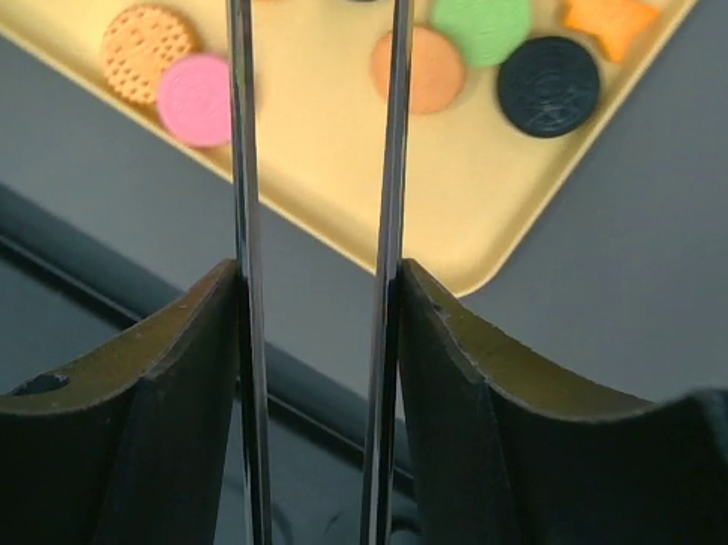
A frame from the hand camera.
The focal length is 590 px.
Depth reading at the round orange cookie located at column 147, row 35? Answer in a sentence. The distance from the camera to the round orange cookie located at column 147, row 35 is 28.3 cm.
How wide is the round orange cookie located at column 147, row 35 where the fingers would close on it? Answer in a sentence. The round orange cookie located at column 147, row 35 is roughly 4.7 cm across.
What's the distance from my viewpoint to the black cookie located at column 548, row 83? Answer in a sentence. The distance from the camera to the black cookie located at column 548, row 83 comes out to 26.1 cm.
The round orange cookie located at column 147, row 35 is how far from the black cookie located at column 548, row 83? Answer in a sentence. The vector from the black cookie located at column 548, row 83 to the round orange cookie located at column 147, row 35 has a length of 18.8 cm.
